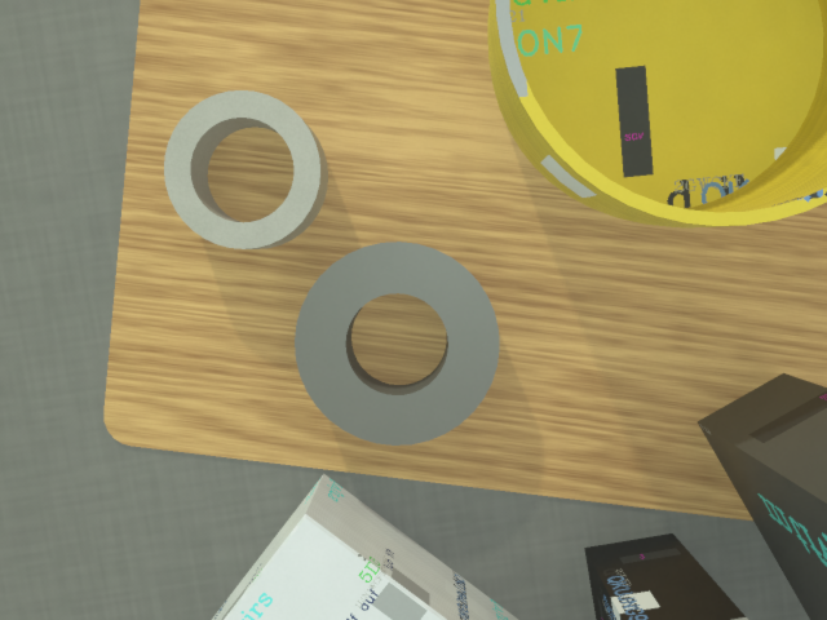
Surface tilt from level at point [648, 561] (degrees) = 90
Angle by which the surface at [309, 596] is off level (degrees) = 0
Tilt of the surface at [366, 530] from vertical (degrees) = 0
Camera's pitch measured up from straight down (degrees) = 4
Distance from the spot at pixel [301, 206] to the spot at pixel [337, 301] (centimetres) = 3.1
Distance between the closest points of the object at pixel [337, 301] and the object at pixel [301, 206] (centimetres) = 1.6
